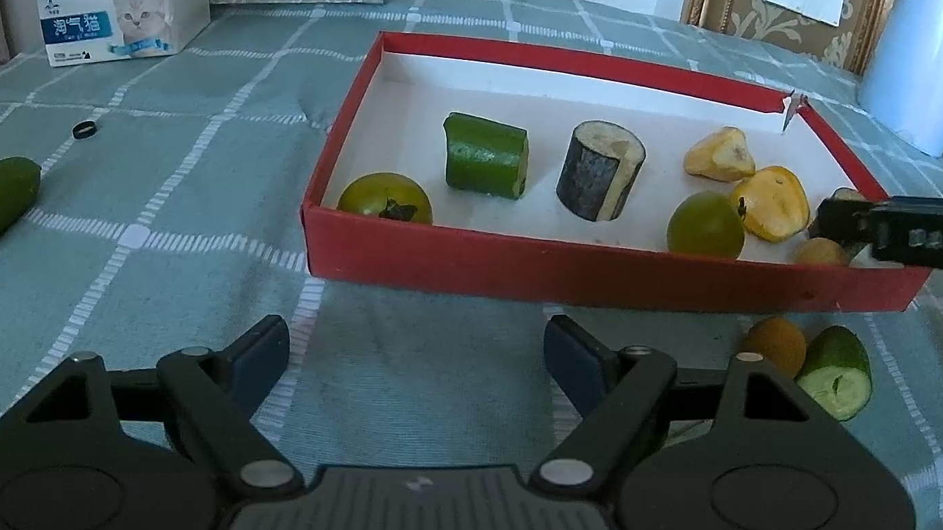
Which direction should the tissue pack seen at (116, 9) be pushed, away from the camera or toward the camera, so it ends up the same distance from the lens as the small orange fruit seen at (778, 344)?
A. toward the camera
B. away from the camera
A

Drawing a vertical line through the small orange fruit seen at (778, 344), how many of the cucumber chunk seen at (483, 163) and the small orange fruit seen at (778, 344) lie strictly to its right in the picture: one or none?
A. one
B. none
B

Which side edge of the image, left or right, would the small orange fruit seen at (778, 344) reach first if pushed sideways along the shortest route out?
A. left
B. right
B

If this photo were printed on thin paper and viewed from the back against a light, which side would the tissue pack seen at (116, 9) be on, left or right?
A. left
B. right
B

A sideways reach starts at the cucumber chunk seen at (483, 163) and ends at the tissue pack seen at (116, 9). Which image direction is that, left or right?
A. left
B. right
A

